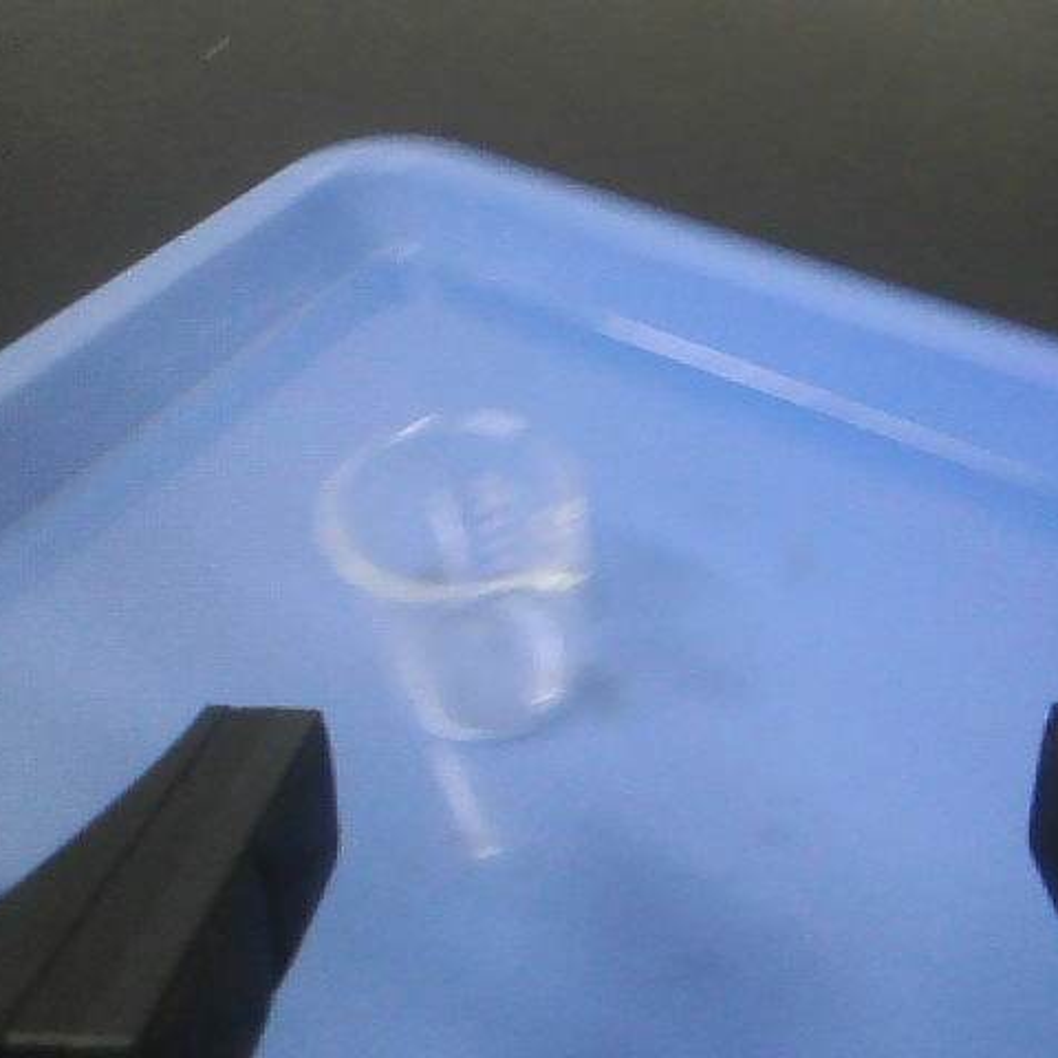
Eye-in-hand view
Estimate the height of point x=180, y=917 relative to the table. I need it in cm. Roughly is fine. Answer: 14 cm
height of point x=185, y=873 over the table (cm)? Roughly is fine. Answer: 13 cm
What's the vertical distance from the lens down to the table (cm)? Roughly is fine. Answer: 21 cm
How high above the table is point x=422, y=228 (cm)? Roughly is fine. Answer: 2 cm
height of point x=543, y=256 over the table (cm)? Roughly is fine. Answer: 2 cm
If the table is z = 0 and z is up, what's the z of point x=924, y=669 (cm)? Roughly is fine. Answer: 0 cm
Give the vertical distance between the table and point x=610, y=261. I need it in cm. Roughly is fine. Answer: 3 cm
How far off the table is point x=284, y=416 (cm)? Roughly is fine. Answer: 0 cm
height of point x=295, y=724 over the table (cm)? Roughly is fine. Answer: 13 cm
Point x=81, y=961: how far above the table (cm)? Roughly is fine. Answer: 14 cm
